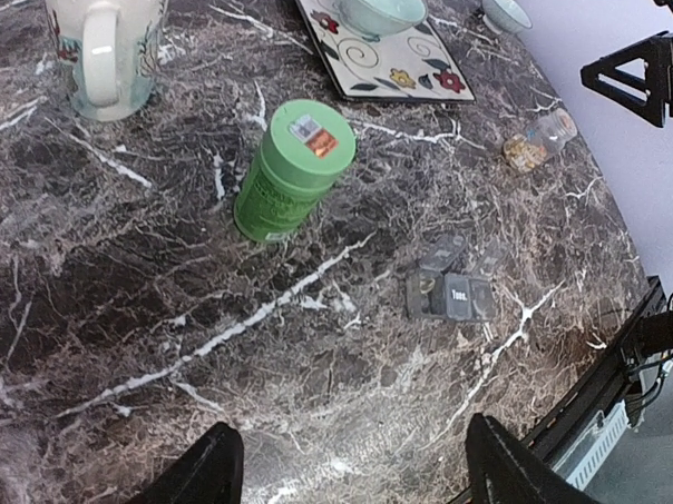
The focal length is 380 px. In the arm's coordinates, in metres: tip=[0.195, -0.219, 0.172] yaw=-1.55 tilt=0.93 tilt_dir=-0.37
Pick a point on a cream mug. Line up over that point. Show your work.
Cream mug: at (105, 13)
Going straight down, the gripper lands at: (242, 413)
Offset right in the image ≈ -0.123 m
Offset up in the image ≈ 0.181 m
Image right, in the arm's axes = (cos(yaw), sin(yaw)) = (cos(-1.55), sin(-1.55)) = (0.021, -1.000)
Image up, in the arm's axes = (-sin(yaw), cos(yaw)) = (1.000, 0.021)
Move = offset right · image right + offset up · image up = -0.123 · (0.021, -1.000) + 0.181 · (1.000, 0.021) = (0.178, 0.127) m
Target = tip + move = (0.195, -0.219) + (0.178, 0.127) = (0.373, -0.092) m
Distance to move = √(0.178² + 0.127²) = 0.219 m
Lined up to begin with (within 0.02 m)? 0.219 ≥ 0.02, so no
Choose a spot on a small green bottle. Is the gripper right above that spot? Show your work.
Small green bottle: at (308, 147)
Going straight down, the gripper lands at: (242, 413)
Offset right in the image ≈ 0.003 m
Offset up in the image ≈ 0.134 m
Image right, in the arm's axes = (cos(yaw), sin(yaw)) = (cos(-1.55), sin(-1.55)) = (0.021, -1.000)
Image up, in the arm's axes = (-sin(yaw), cos(yaw)) = (1.000, 0.021)
Move = offset right · image right + offset up · image up = 0.003 · (0.021, -1.000) + 0.134 · (1.000, 0.021) = (0.134, 0.000) m
Target = tip + move = (0.195, -0.219) + (0.134, 0.000) = (0.329, -0.219) m
Distance to move = √(0.134² + 0.000²) = 0.134 m
Lined up (within 0.02 m)? 0.134 ≥ 0.02, so no
